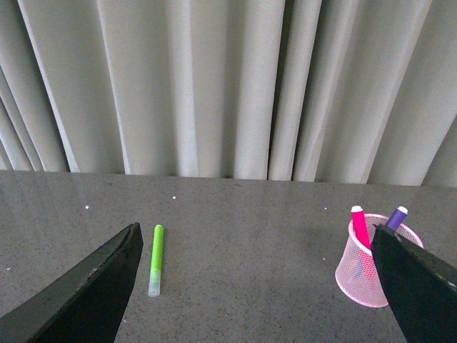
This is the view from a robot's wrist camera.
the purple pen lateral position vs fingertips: Right by 0.191 m.
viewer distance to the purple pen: 0.327 m.
